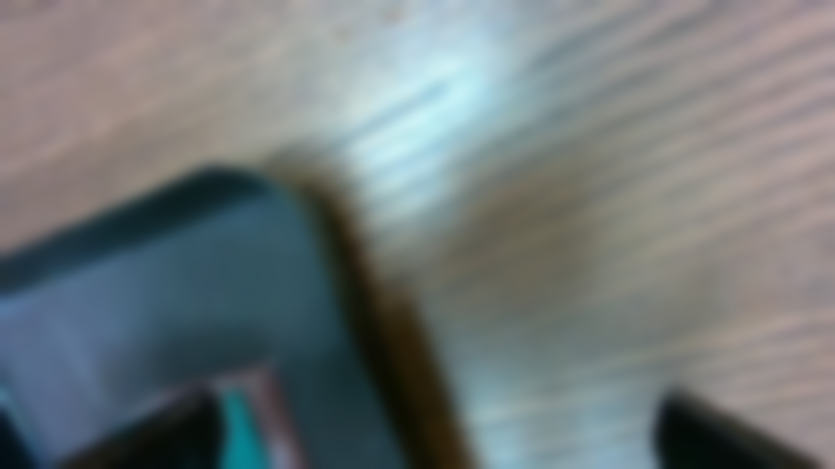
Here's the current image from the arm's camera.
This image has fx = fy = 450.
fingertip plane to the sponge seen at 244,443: 2 inches
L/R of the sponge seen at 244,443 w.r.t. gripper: left
